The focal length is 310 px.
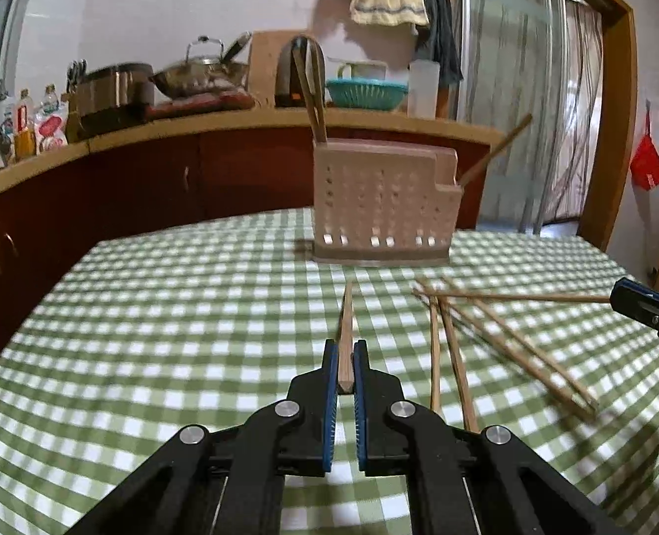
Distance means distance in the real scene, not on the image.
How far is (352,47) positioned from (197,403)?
1283 millimetres

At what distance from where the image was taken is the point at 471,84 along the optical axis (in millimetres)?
1291

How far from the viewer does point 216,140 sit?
640 millimetres

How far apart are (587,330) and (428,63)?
966 mm

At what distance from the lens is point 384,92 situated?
84.9cm

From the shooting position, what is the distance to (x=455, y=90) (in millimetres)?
1165

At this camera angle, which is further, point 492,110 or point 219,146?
point 492,110

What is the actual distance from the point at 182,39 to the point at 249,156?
86.4cm

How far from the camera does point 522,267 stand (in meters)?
0.392

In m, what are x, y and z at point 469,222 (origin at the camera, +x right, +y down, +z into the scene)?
(0.389, -0.129, 0.782)

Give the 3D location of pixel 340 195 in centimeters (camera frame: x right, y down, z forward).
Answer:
(1.2, -8.1, 33.8)

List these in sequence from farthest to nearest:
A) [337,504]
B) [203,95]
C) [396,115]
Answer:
[203,95] → [396,115] → [337,504]

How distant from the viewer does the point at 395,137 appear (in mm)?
660

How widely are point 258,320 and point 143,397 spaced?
0.131 m

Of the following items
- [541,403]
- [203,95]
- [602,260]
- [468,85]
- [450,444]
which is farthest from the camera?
[468,85]

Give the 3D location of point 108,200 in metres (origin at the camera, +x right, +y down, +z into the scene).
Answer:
(-0.622, -0.191, 0.677)

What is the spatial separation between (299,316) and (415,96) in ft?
3.150

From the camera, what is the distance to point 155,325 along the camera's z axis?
0.264m

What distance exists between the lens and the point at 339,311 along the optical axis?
0.976ft

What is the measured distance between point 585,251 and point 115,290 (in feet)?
2.683

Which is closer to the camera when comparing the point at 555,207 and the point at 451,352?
the point at 451,352

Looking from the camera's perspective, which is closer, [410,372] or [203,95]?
[410,372]

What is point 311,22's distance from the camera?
931mm
